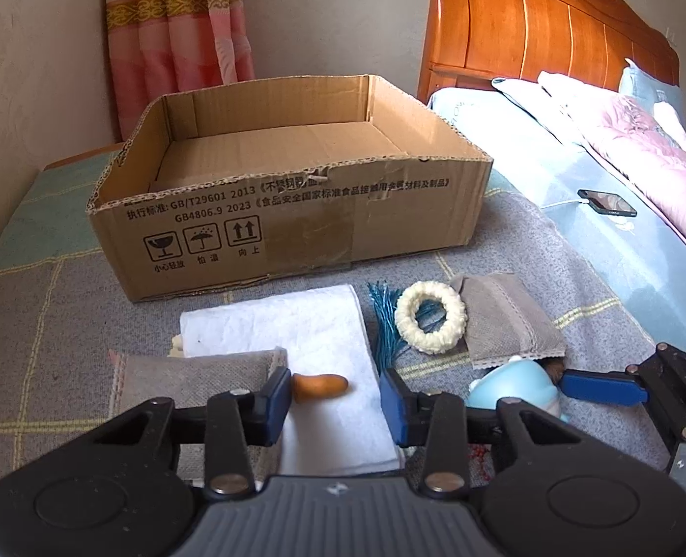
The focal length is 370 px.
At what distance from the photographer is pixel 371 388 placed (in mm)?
159

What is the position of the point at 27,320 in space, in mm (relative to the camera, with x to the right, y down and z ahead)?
(-233, 29, 195)

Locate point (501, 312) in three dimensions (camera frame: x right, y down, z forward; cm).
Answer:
(9.3, 1.9, 20.0)

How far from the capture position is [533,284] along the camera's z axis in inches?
9.86

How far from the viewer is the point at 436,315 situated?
0.225 metres

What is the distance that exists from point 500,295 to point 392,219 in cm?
8.3

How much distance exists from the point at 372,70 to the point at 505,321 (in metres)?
1.216

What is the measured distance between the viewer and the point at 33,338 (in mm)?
185

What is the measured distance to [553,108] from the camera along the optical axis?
852mm

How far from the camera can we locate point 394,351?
0.666 ft

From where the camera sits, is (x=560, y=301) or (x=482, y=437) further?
(x=560, y=301)

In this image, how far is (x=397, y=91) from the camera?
0.335 meters

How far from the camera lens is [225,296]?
226 millimetres

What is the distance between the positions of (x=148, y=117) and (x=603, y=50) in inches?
67.13

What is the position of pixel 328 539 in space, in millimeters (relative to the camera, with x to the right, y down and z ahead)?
(-2, 38, 44)

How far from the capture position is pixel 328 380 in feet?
0.504

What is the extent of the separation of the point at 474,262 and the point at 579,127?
0.874 m

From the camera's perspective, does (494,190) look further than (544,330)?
Yes

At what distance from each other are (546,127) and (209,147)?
0.940 metres

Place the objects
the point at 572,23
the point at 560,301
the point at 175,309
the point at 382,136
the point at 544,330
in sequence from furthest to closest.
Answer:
the point at 572,23 > the point at 382,136 > the point at 560,301 > the point at 175,309 > the point at 544,330

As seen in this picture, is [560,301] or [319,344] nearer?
[319,344]

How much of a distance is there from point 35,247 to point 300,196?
10.47 inches

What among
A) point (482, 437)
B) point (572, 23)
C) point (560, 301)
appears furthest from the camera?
point (572, 23)
